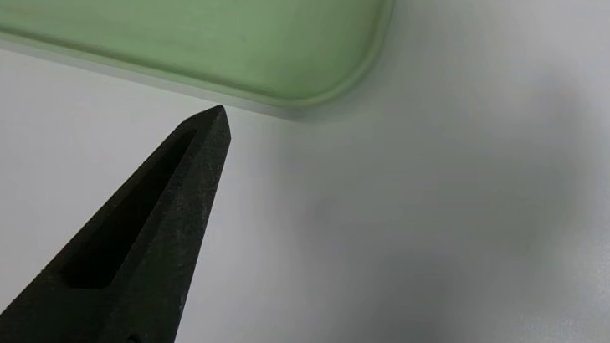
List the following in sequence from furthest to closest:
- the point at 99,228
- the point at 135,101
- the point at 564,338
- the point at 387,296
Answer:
the point at 135,101 > the point at 387,296 > the point at 564,338 > the point at 99,228

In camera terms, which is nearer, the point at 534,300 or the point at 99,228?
the point at 99,228

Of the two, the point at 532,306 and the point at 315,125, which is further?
the point at 315,125

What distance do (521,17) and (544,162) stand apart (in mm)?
57

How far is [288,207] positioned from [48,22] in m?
0.148

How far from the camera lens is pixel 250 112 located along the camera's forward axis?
0.761ft

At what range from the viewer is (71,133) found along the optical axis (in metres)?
0.261

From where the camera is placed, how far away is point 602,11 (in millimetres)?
187

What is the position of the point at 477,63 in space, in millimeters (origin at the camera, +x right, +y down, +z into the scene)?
(67, -42, 201)

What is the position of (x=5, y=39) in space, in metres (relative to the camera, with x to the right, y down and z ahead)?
(-0.140, -0.063, 0.278)

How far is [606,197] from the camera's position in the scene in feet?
0.594

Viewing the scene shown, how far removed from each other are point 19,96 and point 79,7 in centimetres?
5.0

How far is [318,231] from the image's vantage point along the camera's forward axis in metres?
0.217

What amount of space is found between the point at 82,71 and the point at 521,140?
0.196 meters

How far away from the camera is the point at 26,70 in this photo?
27.3 centimetres

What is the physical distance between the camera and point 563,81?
19.0 cm

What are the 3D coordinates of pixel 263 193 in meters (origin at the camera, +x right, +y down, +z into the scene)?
(-0.016, 0.009, 0.227)

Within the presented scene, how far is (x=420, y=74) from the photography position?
0.209 metres

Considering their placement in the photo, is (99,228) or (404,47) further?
(404,47)

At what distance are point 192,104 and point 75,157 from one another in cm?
6.1

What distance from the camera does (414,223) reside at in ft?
0.670

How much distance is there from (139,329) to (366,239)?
0.137 m

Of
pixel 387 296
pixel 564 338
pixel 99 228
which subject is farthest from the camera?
pixel 387 296
